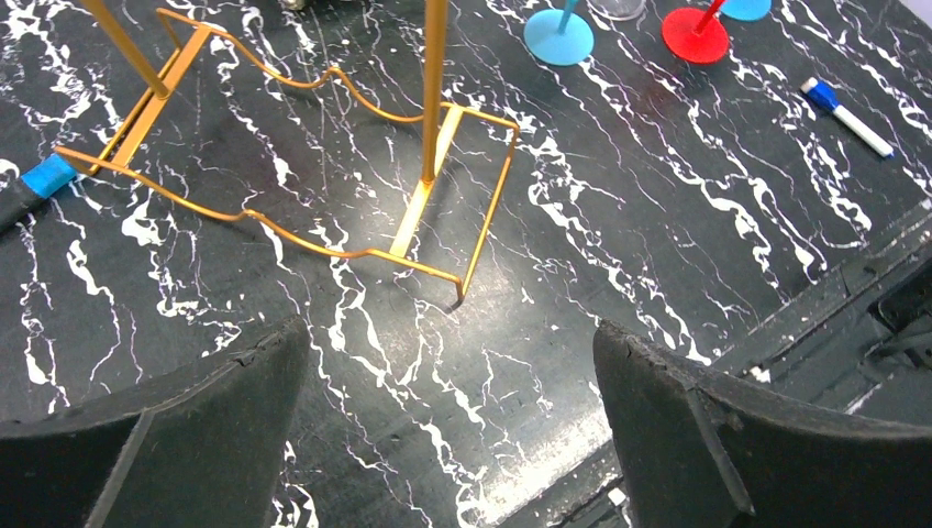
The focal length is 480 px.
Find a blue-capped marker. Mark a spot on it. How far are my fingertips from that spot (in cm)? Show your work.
Where the fingertips would meet: at (449, 325), depth ≈ 14.9 cm
Blue-capped marker: at (820, 92), depth ≈ 48.9 cm
Forward = object depth - fingertip depth = 48.9 - 14.9 = 34.0 cm
Right of the fingertips ≈ 38.1 cm
Down from the fingertips ≈ -20.1 cm
Distance = sqrt(forward^2 + right^2 + down^2) = sqrt(34.0^2 + 38.1^2 + (-20.1)^2) = 54.9 cm
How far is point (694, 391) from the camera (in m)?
0.087
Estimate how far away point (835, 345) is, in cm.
41.7
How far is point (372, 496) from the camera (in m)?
0.348
